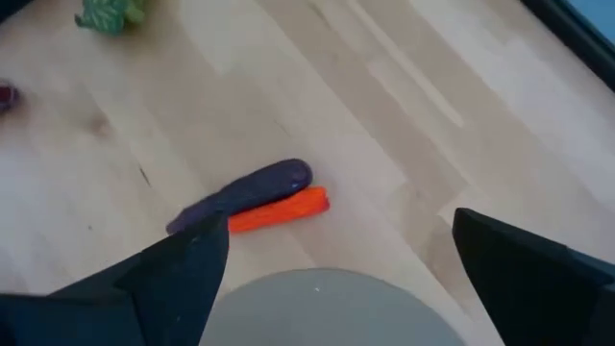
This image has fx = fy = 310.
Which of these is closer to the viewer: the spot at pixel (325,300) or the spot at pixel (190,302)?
The closer one is the spot at pixel (190,302).
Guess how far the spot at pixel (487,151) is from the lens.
That's 350 mm.
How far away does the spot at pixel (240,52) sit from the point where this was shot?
Around 382 mm.
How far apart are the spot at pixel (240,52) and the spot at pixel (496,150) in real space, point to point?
Approximately 324 mm.
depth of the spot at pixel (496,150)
Maybe 349 mm.
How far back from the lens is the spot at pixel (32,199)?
The spot at pixel (32,199) sits about 373 mm away.
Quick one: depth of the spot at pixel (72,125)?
Roughly 382 mm from the viewpoint.
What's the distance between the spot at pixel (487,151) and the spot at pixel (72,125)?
They're about 500 mm apart.
